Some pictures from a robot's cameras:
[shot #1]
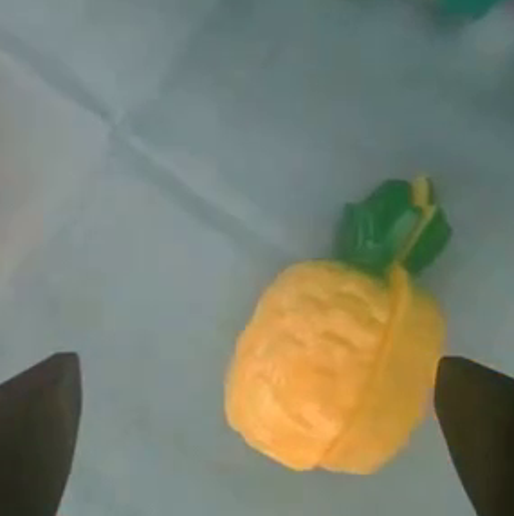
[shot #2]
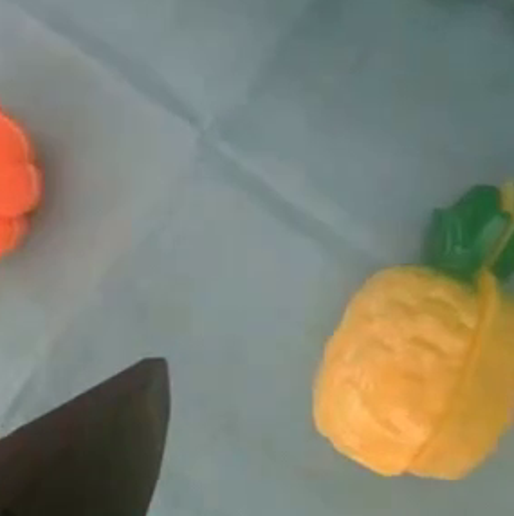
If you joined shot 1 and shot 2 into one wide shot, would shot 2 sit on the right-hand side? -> no
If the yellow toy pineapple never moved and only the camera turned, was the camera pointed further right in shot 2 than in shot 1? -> no
